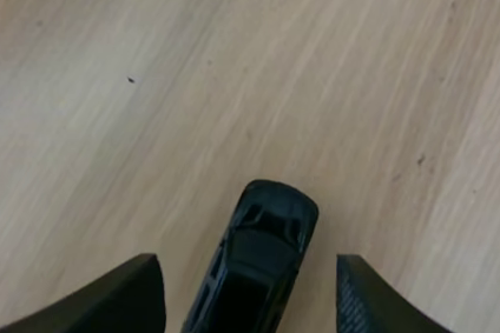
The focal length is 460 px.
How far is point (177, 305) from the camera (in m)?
0.158
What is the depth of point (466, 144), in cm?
17.5
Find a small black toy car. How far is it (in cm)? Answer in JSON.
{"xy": [249, 284], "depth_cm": 14.0}
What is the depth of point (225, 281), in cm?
13.9
